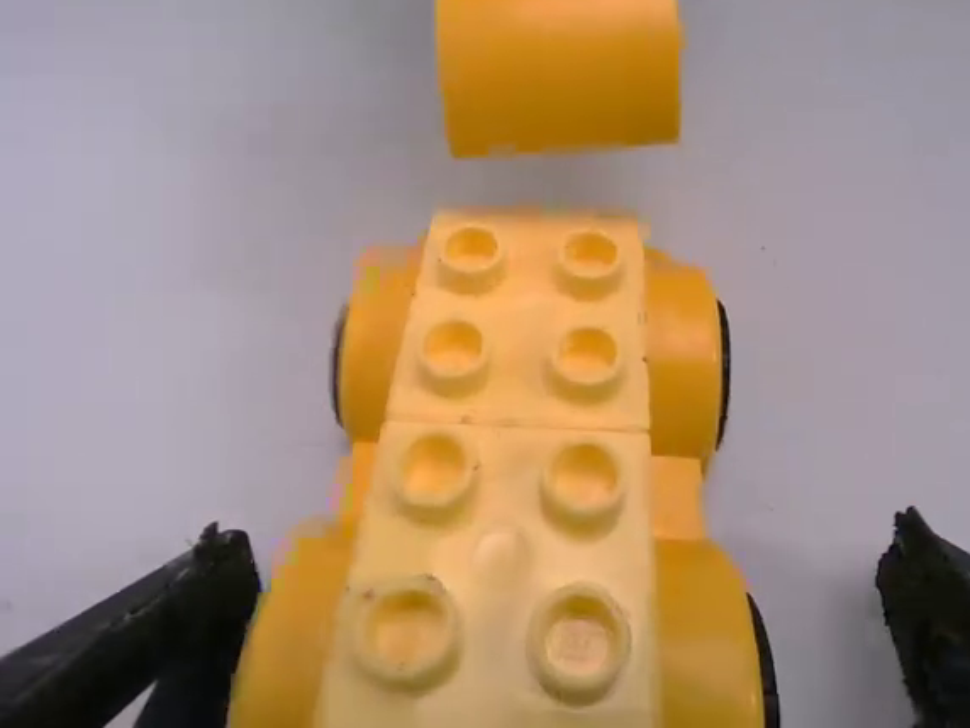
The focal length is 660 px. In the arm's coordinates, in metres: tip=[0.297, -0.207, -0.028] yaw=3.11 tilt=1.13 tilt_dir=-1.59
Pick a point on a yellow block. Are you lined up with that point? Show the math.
Yellow block: pixel (560, 31)
Going straight down, the gripper lands at: (560, 567)
Offset right in the picture ≈ 0.003 m
Offset up in the picture ≈ 0.057 m
Picture right, in the arm's axes = (cos(yaw), sin(yaw)) = (cos(3.11), sin(3.11)) = (-1.000, 0.032)
Picture up, in the arm's axes = (-sin(yaw), cos(yaw)) = (-0.032, -1.000)
Move = offset right × picture right + offset up × picture up = 0.003 × (-1.000, 0.032) + 0.057 × (-0.032, -1.000) = (-0.005, -0.057) m
Target = tip + move = (0.297, -0.207) + (-0.005, -0.057) = (0.292, -0.264) m
Length of the move = √((-0.005)² + (-0.057)²) = 0.057 m
Lined up (within 0.02 m)? 0.057 ≥ 0.02, so no
